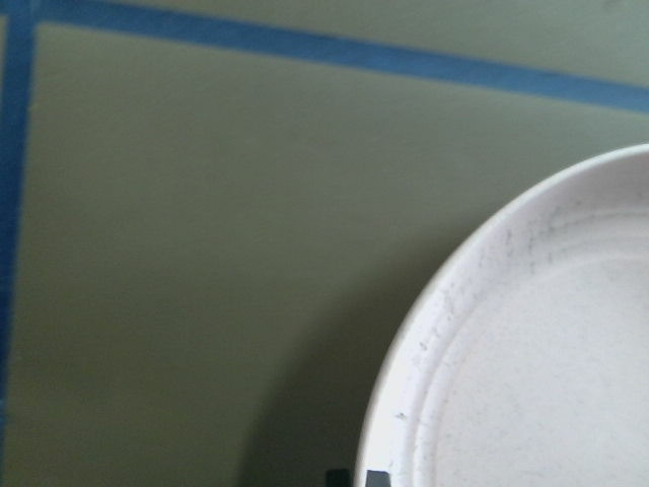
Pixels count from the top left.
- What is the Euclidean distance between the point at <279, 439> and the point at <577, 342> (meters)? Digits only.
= 0.12
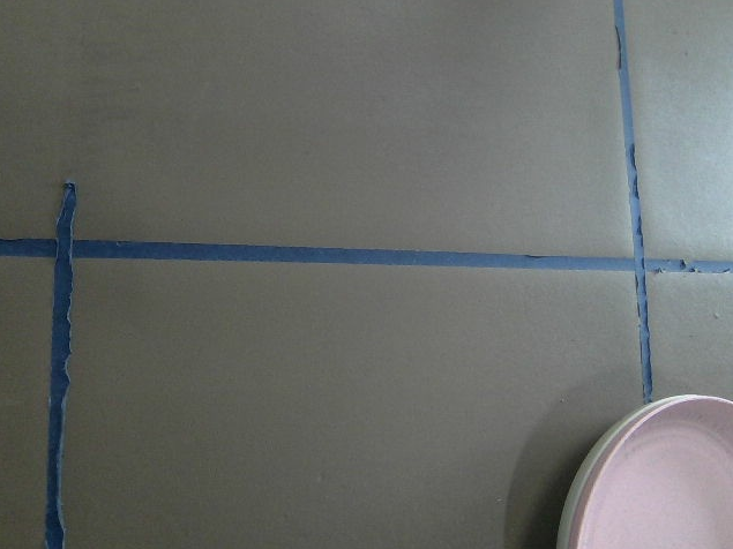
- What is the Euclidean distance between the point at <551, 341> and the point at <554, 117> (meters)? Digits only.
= 0.17
